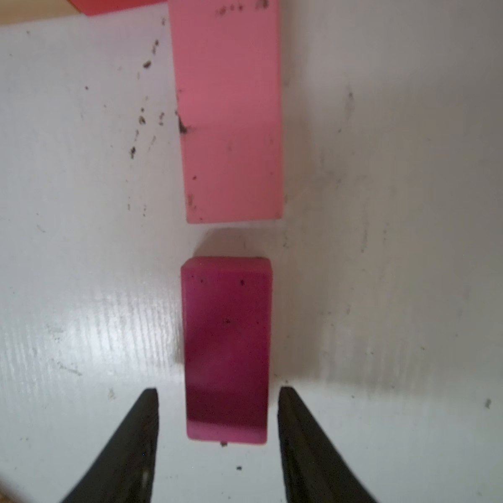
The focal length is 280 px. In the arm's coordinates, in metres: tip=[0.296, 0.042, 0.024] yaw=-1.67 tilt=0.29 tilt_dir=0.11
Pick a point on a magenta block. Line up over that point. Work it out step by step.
Magenta block: at (225, 344)
Going straight down, the gripper lands at: (214, 403)
Gap right in the picture ≈ 0.004 m
Gap up in the picture ≈ 0.020 m
Picture right, in the arm's axes = (cos(yaw), sin(yaw)) = (cos(-1.67), sin(-1.67)) = (-0.099, -0.995)
Picture up, in the arm's axes = (-sin(yaw), cos(yaw)) = (0.995, -0.099)
Move = gap right × picture right + gap up × picture up = 0.004 × (-0.099, -0.995) + 0.020 × (0.995, -0.099) = (0.020, -0.006) m
Target = tip + move = (0.296, 0.042) + (0.020, -0.006) = (0.316, 0.036) m
Length of the move = √(0.020² + (-0.006)²) = 0.021 m
Lined up before moving (within 0.02 m)? 0.021 ≥ 0.02, so no
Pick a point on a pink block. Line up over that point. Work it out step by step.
Pink block: at (229, 114)
Going straight down, the gripper lands at: (214, 403)
Gap right in the picture ≈ 0.004 m
Gap up in the picture ≈ 0.089 m
Picture right, in the arm's axes = (cos(yaw), sin(yaw)) = (cos(-1.67), sin(-1.67)) = (-0.099, -0.995)
Picture up, in the arm's axes = (-sin(yaw), cos(yaw)) = (0.995, -0.099)
Move = gap right × picture right + gap up × picture up = 0.004 × (-0.099, -0.995) + 0.089 × (0.995, -0.099) = (0.088, -0.013) m
Target = tip + move = (0.296, 0.042) + (0.088, -0.013) = (0.384, 0.029) m
Length of the move = √(0.088² + (-0.013)²) = 0.089 m
Lined up before moving (within 0.02 m)? 0.089 ≥ 0.02, so no
